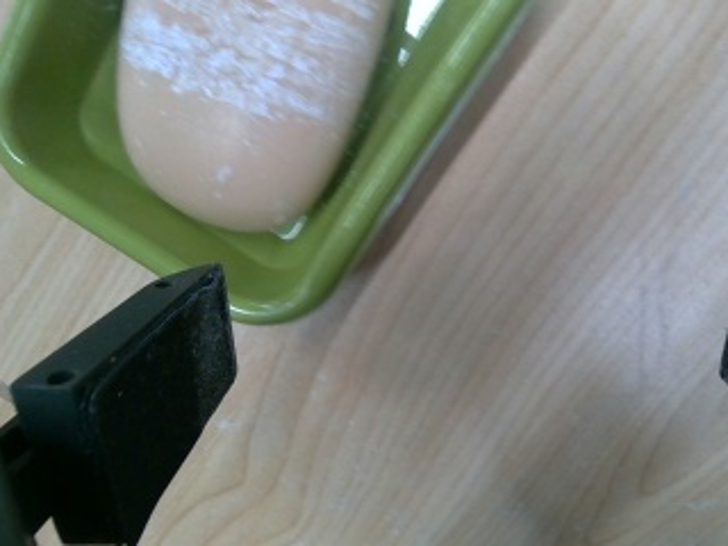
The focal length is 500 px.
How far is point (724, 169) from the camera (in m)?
0.141
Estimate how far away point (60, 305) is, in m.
0.164
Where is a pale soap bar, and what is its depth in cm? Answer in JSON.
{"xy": [246, 108], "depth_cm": 10.8}
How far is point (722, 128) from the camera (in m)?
0.138
